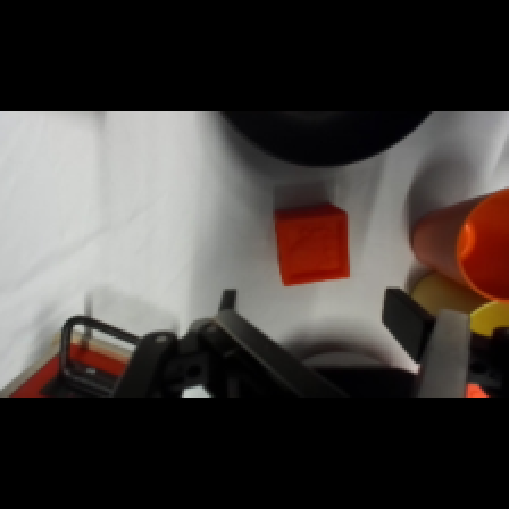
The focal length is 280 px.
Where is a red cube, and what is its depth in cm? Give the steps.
Pixel: (312, 242)
Opposite edges: (278, 248), (346, 241)
Apparent span = √((346 - 278)² + (248 - 241)²) = 68 px
Actual span ≈ 5.5 cm
Distance from the camera = focal length × actual span / apparent span = 280 × 5.5 / 68 = 22.6 cm
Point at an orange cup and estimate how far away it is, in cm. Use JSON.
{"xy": [478, 253], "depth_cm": 25.6}
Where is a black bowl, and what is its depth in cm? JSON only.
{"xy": [305, 139], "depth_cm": 22.8}
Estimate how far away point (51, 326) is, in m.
0.304
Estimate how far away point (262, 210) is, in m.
0.266
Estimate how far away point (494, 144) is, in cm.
24.6
